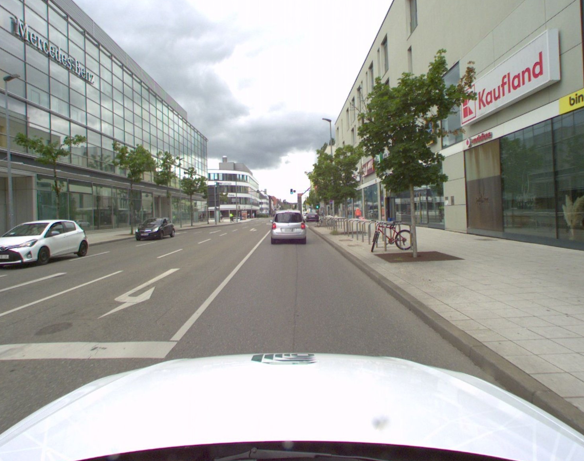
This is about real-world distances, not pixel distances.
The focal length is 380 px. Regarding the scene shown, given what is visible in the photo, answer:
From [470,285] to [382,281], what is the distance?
1597 millimetres

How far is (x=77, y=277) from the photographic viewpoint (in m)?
9.88

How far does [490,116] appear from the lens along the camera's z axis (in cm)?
1537

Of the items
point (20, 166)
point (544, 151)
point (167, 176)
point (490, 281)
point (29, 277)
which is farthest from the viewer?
point (167, 176)

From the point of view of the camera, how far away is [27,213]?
24166mm

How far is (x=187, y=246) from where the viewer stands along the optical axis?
18.6m

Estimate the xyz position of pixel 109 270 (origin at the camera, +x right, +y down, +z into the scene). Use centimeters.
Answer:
(-531, 113, 1105)

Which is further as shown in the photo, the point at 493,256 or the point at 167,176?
the point at 167,176

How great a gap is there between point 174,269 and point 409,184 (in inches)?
274

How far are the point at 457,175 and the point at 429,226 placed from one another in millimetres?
4933

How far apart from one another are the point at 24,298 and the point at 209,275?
3.80 metres

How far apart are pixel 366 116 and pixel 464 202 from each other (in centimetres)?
984

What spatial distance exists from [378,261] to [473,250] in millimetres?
3573

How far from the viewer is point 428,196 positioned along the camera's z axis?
23065 mm

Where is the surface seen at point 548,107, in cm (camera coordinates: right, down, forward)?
(792, -377, 1198)

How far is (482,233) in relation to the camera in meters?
16.6

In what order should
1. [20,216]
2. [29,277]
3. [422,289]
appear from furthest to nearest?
[20,216], [29,277], [422,289]

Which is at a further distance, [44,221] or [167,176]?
[167,176]

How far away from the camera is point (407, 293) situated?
22.0 ft

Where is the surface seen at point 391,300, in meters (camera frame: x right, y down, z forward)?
(1.71, 1.17, 6.77)

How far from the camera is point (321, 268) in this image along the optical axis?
10.5 m

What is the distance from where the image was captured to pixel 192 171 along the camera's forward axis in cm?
4899

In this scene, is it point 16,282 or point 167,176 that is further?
point 167,176
